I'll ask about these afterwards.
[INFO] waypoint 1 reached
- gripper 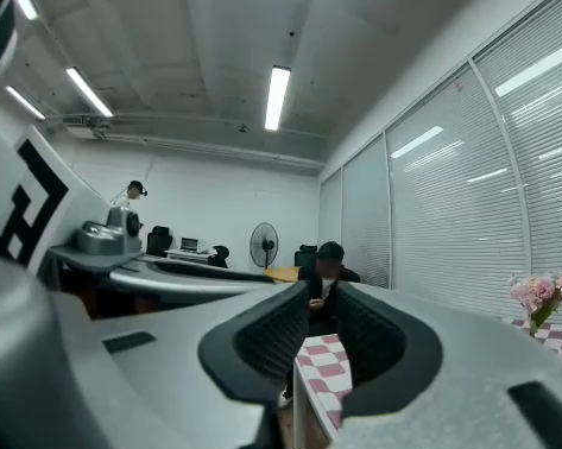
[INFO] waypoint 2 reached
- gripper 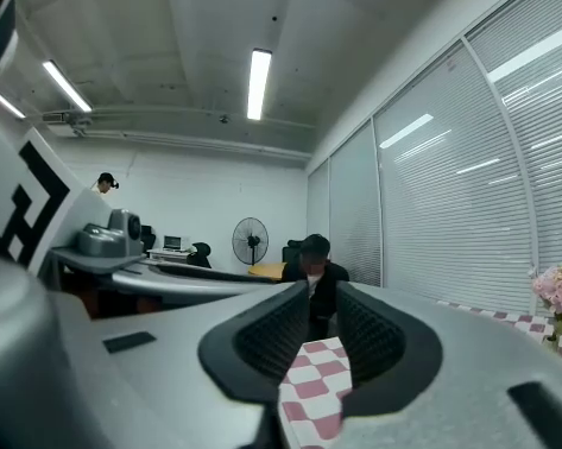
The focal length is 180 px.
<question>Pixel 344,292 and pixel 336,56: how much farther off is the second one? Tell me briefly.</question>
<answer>Just about 1.71 metres.</answer>
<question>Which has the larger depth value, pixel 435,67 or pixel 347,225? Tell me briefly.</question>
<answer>Looks like pixel 347,225.</answer>
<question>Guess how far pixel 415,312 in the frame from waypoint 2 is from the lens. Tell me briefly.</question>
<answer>I'd estimate 0.06 metres.</answer>
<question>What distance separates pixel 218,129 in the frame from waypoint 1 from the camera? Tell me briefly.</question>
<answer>It's about 3.64 metres away.</answer>
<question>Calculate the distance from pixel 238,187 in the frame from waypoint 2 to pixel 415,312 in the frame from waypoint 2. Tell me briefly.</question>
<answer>I'd say 3.71 metres.</answer>
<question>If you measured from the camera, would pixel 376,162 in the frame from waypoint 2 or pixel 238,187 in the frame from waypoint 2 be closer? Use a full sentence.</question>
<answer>It looks like pixel 376,162 in the frame from waypoint 2 is nearer.</answer>
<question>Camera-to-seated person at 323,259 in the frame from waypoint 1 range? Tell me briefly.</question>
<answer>1.21 metres.</answer>
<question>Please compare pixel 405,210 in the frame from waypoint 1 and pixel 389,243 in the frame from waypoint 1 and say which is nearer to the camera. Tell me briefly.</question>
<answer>pixel 405,210 in the frame from waypoint 1</answer>
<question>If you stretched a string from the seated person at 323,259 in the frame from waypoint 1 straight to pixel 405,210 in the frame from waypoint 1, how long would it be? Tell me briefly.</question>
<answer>Looks like 0.84 metres.</answer>
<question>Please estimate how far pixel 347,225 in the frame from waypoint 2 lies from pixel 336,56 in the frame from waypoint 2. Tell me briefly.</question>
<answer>About 2.47 metres.</answer>
